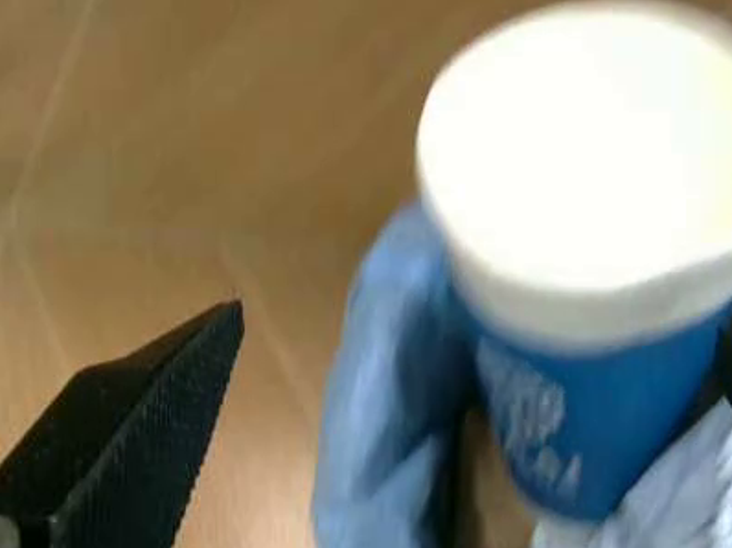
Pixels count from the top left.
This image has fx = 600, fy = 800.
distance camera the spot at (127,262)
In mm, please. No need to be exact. around 526 millimetres
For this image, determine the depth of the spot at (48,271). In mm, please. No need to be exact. around 537 millimetres
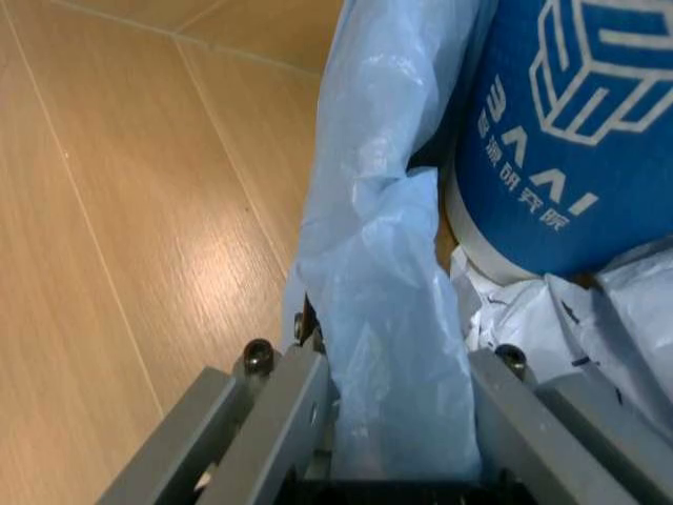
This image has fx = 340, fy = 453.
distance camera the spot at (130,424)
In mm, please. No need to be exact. around 302 millimetres
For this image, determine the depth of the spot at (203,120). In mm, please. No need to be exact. around 353 millimetres
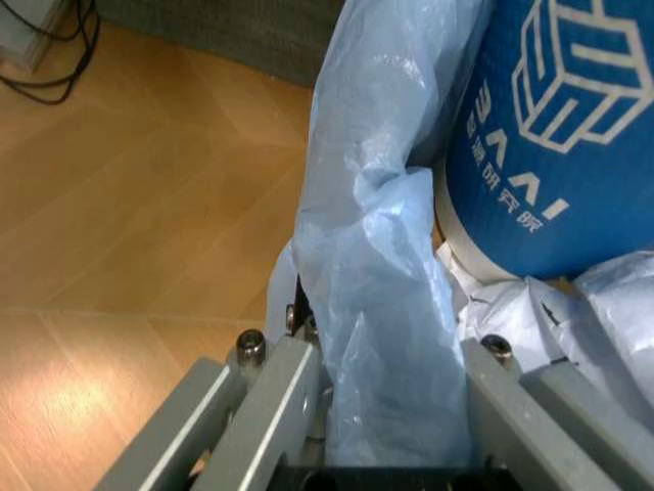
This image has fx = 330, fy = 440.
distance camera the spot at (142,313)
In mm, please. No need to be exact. around 752 millimetres
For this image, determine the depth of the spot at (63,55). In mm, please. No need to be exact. around 838 millimetres
